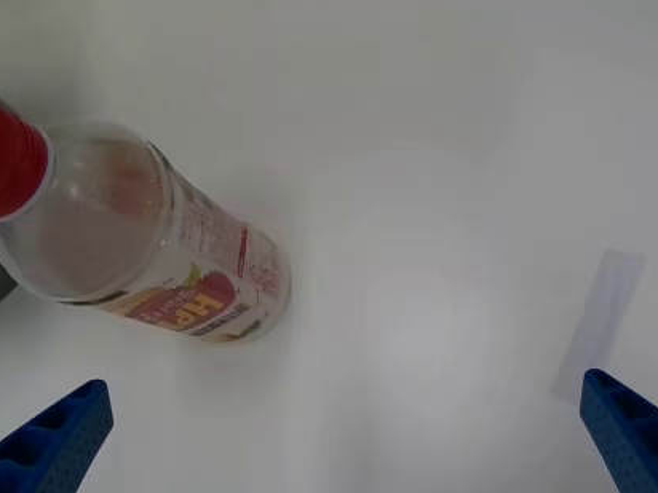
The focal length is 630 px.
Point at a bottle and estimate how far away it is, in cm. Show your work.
Location: (110, 219)
Opposite edges: (100, 307), (144, 140)
Span in the image = √((144 − 100)² + (307 − 140)²) = 173 px
Physical span ≈ 6.2 cm
Distance = focal length × physical span / span in the image = 630 × 6.2 / 173 = 22.6 cm
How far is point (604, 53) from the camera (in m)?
0.358
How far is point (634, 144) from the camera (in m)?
0.341
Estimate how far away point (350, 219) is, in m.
0.362
